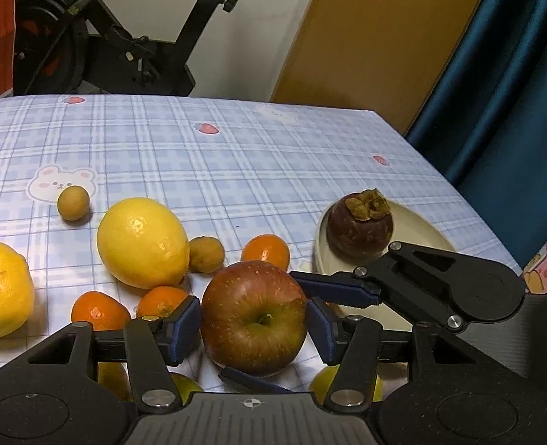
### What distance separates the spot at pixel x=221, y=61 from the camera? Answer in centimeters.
114.6 centimeters from the camera.

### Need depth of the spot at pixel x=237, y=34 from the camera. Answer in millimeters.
Roughly 1075 millimeters from the viewpoint.

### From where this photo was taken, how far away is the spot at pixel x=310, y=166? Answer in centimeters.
It's 38.3 centimeters away.

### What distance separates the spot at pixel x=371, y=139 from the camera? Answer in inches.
The camera is 20.5 inches from the spot at pixel x=371, y=139.

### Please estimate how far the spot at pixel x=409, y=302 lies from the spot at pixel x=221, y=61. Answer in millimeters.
I'd say 1238 millimeters.

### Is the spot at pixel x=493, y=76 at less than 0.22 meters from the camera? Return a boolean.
False

